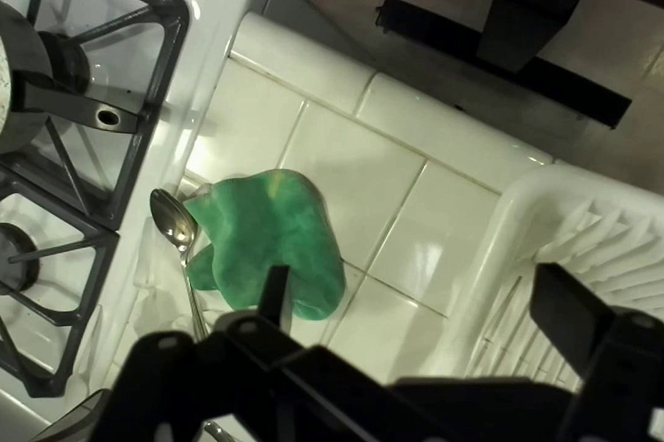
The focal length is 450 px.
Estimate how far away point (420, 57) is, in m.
1.144
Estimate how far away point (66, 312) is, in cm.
48.0
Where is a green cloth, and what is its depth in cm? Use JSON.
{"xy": [278, 239], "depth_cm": 39.4}
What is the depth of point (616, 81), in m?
1.063
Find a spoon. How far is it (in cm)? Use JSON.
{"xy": [173, 221], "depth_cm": 40.3}
